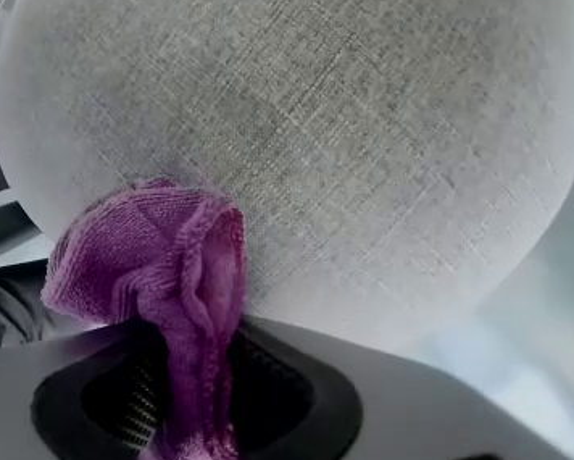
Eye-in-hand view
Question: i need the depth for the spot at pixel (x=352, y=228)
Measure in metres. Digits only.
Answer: 0.095

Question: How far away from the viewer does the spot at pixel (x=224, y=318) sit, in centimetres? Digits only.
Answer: 8.9

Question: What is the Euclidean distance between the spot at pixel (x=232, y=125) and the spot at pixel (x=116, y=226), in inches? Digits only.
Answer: 2.4

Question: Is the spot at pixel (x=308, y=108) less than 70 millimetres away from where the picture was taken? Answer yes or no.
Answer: No.

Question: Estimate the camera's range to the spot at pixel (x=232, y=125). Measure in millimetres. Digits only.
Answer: 84

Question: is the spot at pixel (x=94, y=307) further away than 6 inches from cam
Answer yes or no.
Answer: No.

